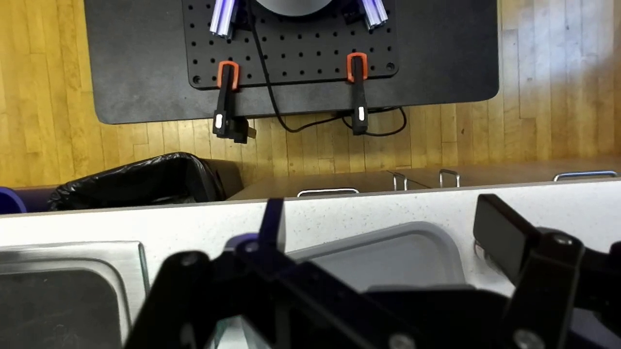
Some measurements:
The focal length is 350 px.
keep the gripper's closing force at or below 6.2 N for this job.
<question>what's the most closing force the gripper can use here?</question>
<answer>the limit is 6.2 N.</answer>
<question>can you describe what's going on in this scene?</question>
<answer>it's a view from above of a pale speckled counter, with a metal-rimmed basin and a grey tray on it and a dark gripper in front. past the counter there's a wood floor, an open drawer or bin with a black bag, and a dark table with a perforated plate held on by two clamps.</answer>
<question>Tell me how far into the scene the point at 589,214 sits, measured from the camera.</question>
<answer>approx. 482 millimeters</answer>
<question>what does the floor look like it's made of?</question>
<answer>wood planks</answer>
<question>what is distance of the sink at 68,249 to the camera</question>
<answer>approx. 490 millimeters</answer>
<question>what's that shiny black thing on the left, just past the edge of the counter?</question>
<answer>it's a black plastic bag lining a bin.</answer>
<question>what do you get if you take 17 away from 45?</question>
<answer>you get 28.</answer>
